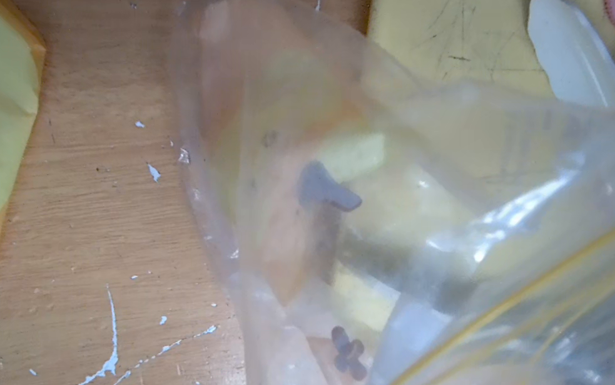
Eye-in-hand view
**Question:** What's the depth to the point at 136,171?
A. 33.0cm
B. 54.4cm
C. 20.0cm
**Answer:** C.

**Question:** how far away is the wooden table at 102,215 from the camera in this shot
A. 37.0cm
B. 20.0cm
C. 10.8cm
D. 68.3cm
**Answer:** B.

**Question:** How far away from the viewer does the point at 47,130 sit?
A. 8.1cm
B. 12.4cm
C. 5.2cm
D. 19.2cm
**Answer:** D.

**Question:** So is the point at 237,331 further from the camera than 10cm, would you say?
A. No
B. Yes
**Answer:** B.

